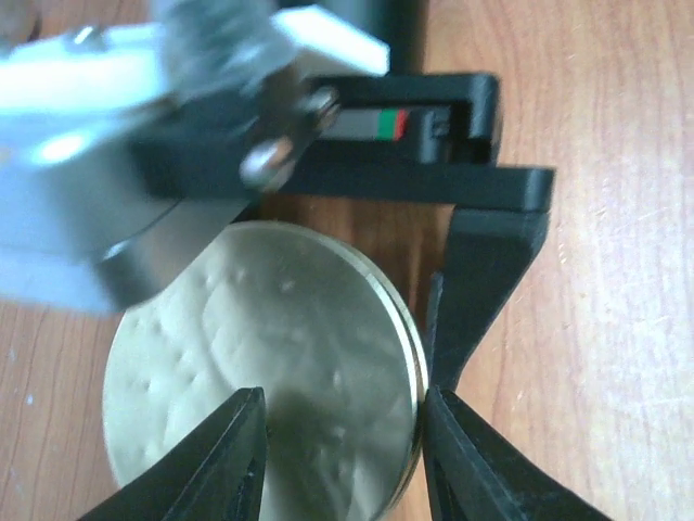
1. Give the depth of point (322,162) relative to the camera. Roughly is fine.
11 centimeters
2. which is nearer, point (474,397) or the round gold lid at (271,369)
the round gold lid at (271,369)
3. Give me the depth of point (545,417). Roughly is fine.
14 centimeters
